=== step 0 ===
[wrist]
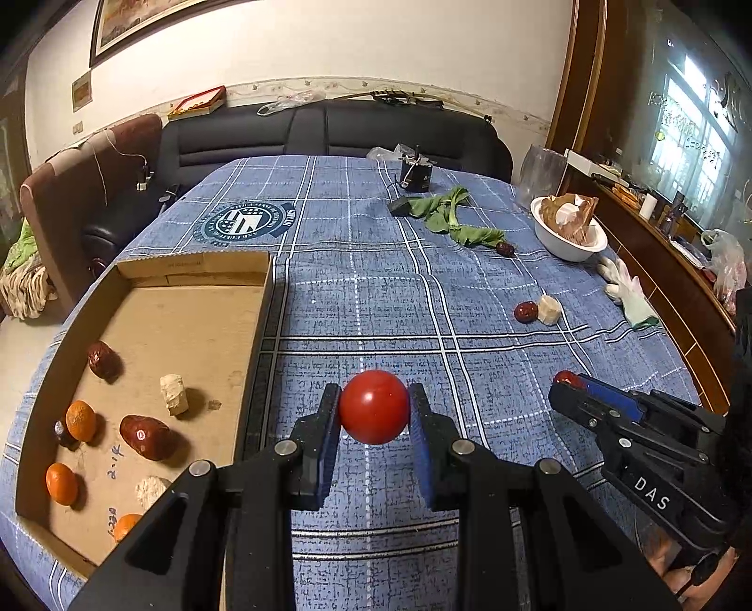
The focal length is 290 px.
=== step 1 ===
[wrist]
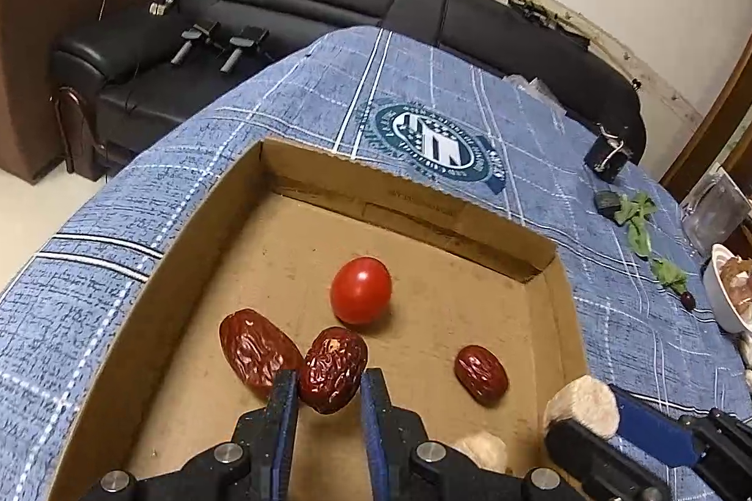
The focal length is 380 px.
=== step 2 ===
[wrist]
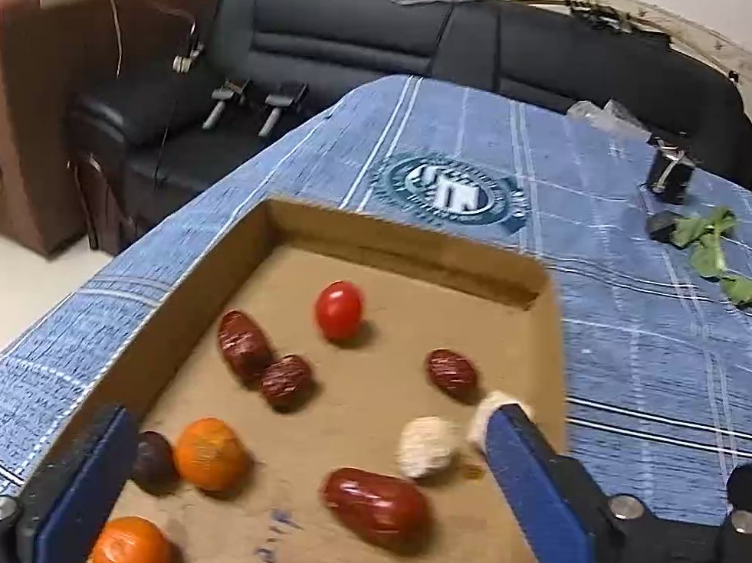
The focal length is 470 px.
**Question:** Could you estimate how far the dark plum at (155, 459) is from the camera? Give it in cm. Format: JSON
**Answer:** {"answer_cm": 18.8}

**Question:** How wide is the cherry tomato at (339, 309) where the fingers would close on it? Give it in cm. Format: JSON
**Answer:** {"answer_cm": 2.8}

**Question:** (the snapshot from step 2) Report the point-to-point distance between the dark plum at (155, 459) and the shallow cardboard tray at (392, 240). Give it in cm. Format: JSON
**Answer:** {"answer_cm": 20.0}

